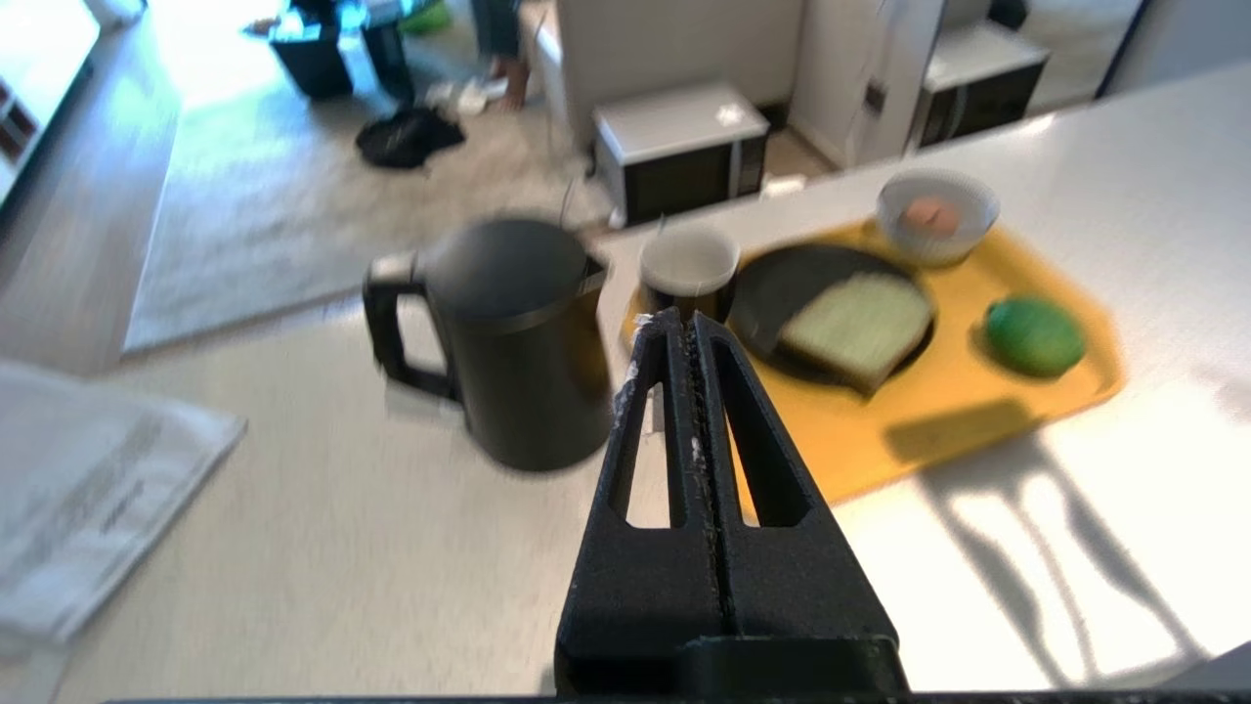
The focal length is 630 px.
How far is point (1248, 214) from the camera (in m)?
0.725
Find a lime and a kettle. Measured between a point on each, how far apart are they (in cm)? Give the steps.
Lime: pixel (1036, 340), depth: about 55.5 cm
Kettle: pixel (510, 277), depth: about 43.9 cm
Offset across the image: about 44.6 cm
Depth offset = 55.5 - 43.9 = 11.6 cm
Distance = sqrt(offset across the image^2 + depth offset^2) = sqrt(44.6^2 + 11.6^2) = 46.1 cm
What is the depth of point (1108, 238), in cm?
71.2
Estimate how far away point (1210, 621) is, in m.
0.442
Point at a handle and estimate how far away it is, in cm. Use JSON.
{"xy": [393, 280], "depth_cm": 44.7}
